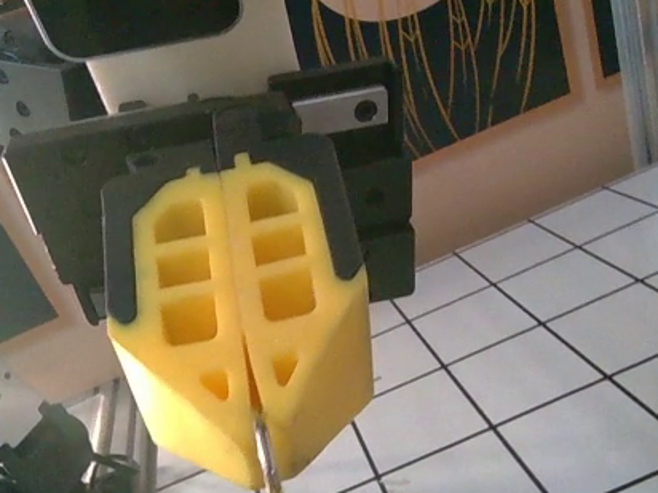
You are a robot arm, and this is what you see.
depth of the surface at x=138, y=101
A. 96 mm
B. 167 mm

B

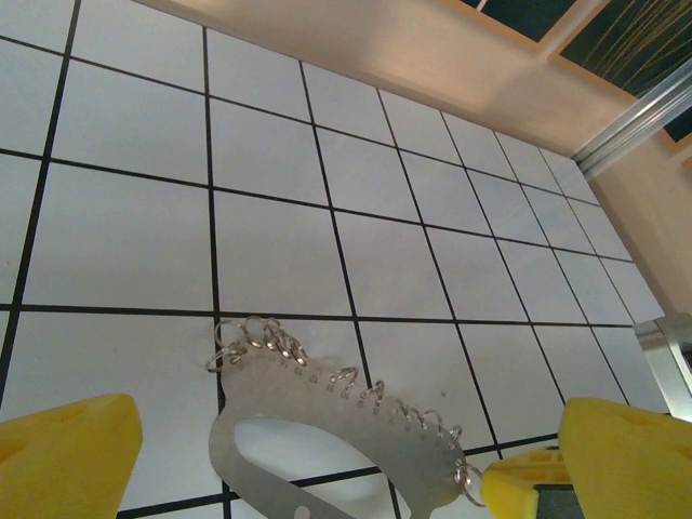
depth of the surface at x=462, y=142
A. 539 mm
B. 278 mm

A

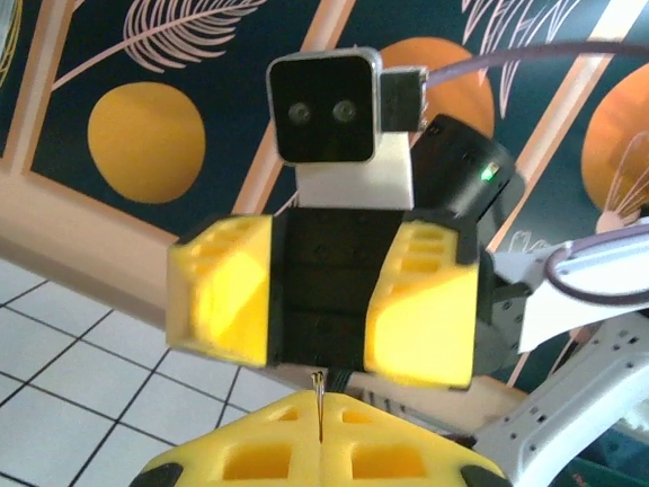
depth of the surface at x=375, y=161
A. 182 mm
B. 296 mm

A

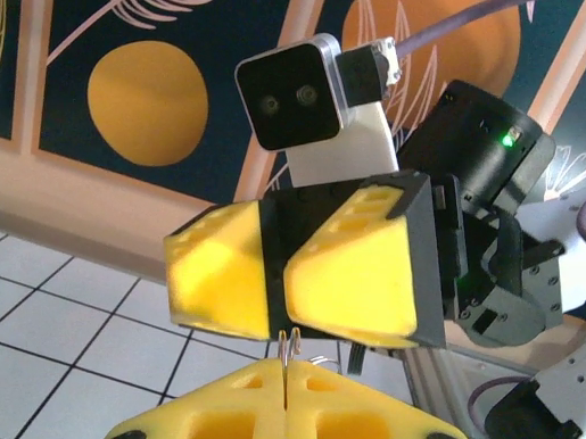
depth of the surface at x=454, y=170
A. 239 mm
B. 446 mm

A

